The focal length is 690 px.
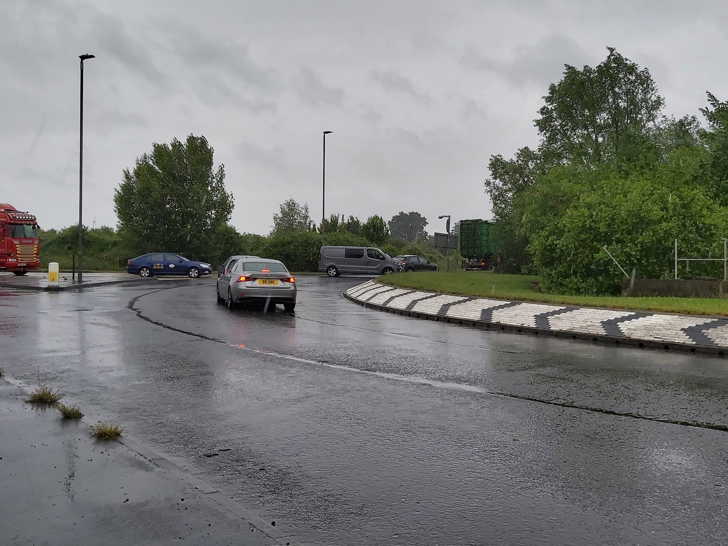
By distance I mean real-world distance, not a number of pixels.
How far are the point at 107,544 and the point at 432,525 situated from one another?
5.91 feet

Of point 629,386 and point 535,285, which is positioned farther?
point 535,285

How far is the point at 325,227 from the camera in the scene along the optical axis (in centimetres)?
6839

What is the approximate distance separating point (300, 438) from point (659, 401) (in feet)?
13.7

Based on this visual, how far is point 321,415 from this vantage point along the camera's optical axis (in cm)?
686

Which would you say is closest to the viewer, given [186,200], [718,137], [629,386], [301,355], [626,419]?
[626,419]

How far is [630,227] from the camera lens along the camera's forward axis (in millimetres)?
22108

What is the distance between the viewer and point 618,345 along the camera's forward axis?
41.9 ft

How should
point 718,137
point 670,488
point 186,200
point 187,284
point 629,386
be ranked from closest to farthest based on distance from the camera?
point 670,488 → point 629,386 → point 718,137 → point 187,284 → point 186,200

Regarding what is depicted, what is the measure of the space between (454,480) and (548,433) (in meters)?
1.68

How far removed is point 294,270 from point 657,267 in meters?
36.5

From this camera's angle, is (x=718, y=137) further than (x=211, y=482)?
Yes

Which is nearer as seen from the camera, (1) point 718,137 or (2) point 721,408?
(2) point 721,408

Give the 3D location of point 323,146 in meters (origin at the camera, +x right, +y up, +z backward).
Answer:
(-3.04, 9.60, -52.70)

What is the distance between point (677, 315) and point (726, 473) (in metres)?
9.99

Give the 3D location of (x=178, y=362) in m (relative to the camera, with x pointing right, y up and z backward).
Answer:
(-2.72, -1.31, -10.22)

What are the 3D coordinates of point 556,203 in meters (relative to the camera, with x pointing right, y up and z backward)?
(8.46, 3.03, -30.05)

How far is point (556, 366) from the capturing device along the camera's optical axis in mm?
10142

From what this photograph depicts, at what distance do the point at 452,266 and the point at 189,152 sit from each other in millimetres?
24702

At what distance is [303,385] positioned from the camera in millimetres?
8462

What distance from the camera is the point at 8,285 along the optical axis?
2940 cm

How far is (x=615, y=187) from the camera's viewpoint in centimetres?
2464

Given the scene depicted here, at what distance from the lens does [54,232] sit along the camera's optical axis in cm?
7003
